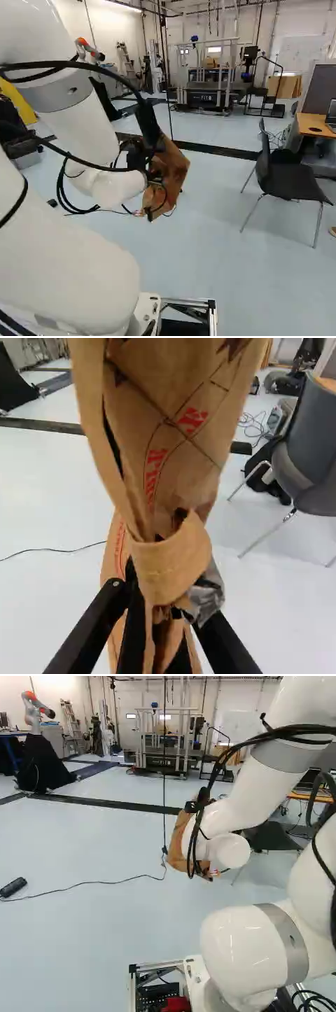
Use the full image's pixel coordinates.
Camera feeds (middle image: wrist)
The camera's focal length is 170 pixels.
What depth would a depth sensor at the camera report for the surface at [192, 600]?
Somewhere near 103mm.
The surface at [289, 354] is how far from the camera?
4861mm, roughly.
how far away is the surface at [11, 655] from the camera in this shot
That's 632mm.
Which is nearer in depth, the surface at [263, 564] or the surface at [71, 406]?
The surface at [263, 564] sits closer.
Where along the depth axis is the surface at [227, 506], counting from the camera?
Its depth is about 1344mm.
